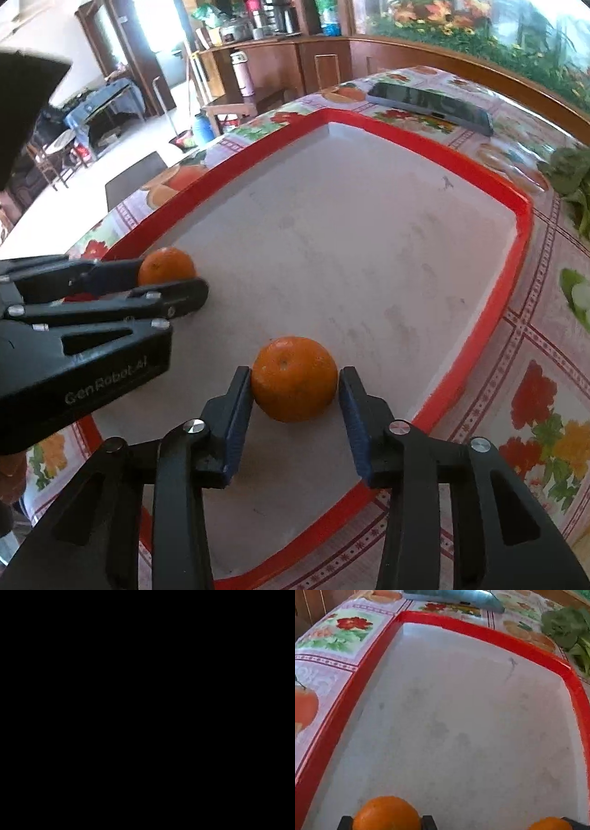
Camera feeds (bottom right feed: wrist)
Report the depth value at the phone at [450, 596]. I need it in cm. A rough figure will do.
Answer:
About 32 cm.
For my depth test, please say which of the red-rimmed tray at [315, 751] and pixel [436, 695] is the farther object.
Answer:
Pixel [436, 695].
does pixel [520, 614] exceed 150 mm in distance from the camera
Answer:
Yes.
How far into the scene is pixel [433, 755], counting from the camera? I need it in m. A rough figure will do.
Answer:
About 0.15 m.
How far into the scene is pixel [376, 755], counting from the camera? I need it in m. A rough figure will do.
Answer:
About 0.14 m.
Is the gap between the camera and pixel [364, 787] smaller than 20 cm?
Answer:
Yes.
